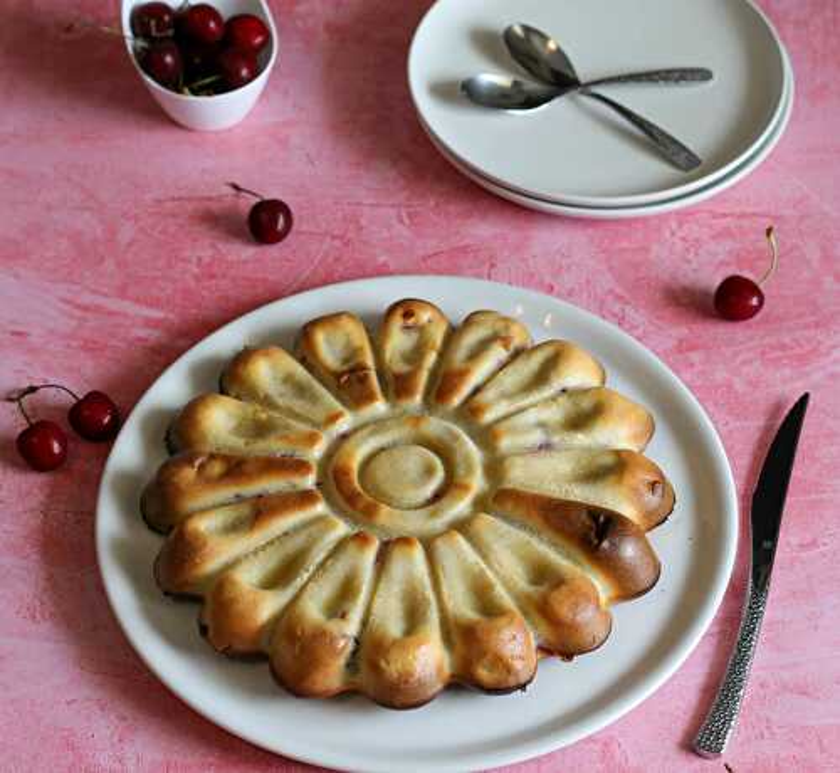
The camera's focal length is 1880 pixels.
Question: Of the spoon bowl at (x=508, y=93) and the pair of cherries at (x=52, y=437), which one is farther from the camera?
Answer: the spoon bowl

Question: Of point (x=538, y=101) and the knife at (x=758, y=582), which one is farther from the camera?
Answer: point (x=538, y=101)

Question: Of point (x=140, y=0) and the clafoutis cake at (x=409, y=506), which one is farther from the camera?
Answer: point (x=140, y=0)

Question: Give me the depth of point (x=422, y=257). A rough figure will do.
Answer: about 100 cm

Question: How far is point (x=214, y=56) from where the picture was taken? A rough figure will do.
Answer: about 104 cm

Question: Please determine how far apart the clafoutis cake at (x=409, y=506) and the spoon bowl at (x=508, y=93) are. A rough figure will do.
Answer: about 31 cm

